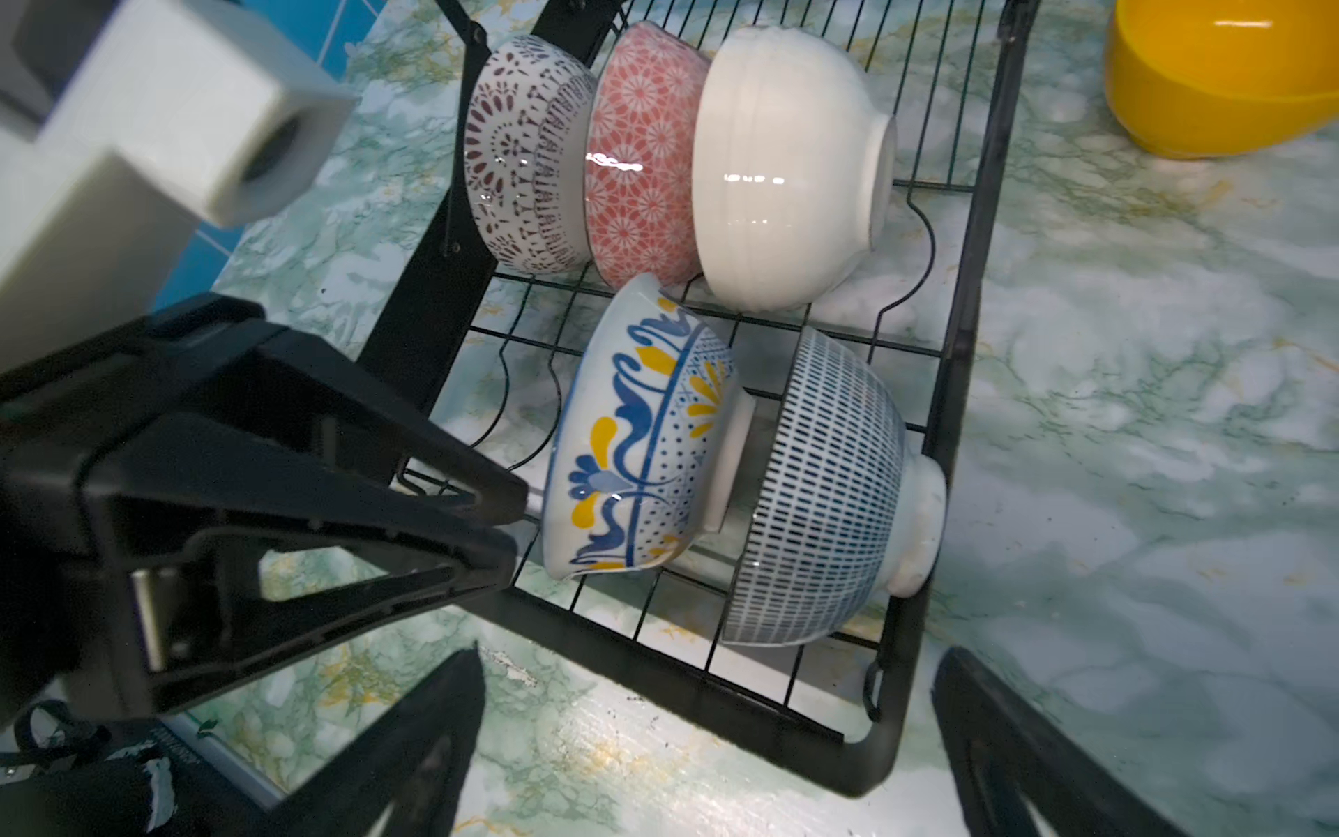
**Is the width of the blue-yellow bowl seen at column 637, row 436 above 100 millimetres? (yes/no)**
no

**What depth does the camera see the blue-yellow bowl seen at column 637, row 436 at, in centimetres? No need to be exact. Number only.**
15

